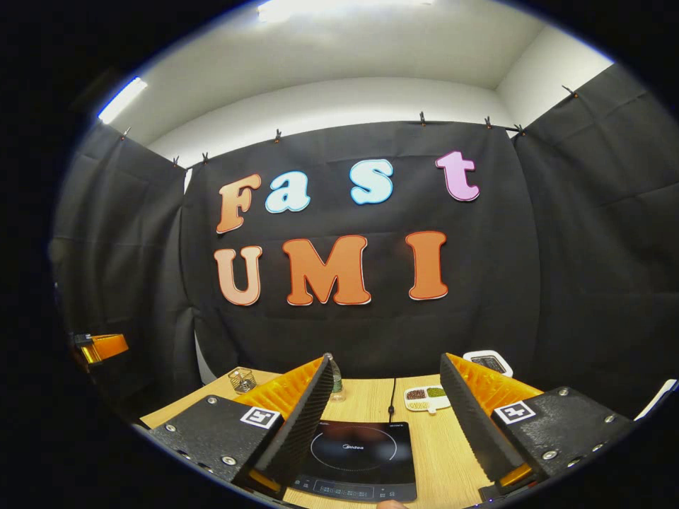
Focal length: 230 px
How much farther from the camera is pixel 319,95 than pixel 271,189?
18.1 centimetres
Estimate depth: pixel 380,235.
83.9 centimetres
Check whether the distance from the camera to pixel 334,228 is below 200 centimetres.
yep
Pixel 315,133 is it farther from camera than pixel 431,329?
yep
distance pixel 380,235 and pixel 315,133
67.8 centimetres
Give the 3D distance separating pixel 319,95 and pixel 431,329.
166.4 centimetres
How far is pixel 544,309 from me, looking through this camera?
62.4 centimetres
